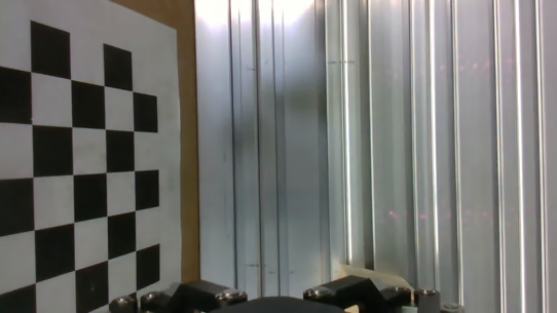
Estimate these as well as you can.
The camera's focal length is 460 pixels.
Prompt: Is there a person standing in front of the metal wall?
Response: No, nobody is in view.

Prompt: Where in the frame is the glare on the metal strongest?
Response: along the top edge

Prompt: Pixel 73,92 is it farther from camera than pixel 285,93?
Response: Nope.

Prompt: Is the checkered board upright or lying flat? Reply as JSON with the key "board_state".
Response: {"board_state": "upright"}

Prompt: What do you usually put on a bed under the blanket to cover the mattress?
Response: a fitted sheet

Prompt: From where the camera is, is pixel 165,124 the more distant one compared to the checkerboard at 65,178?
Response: Yep.

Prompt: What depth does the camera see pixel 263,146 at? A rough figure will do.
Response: 0.43 meters.

